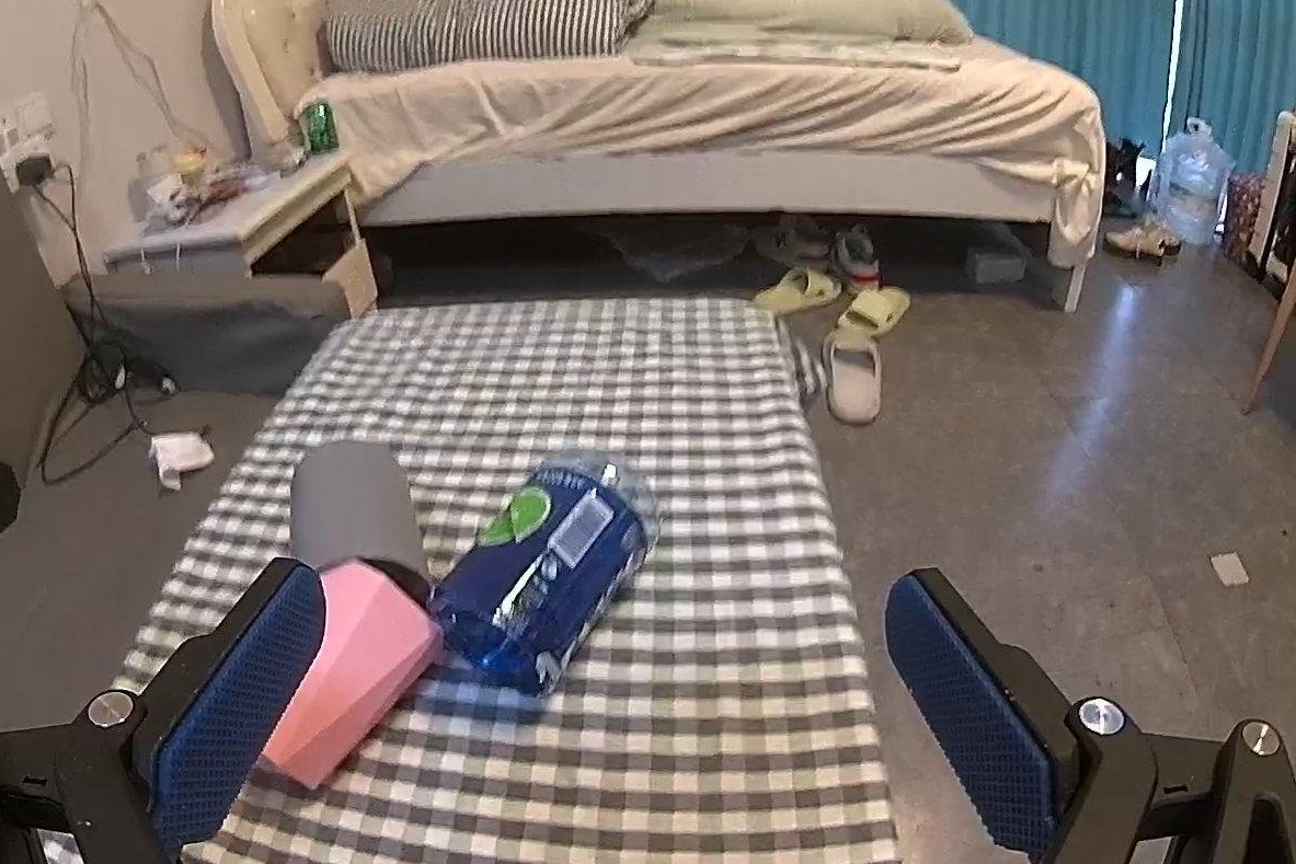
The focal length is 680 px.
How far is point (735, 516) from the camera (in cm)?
37.3
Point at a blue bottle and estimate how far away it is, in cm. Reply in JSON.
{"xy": [557, 553], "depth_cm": 28.3}
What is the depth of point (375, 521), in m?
0.303
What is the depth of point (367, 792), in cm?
24.2
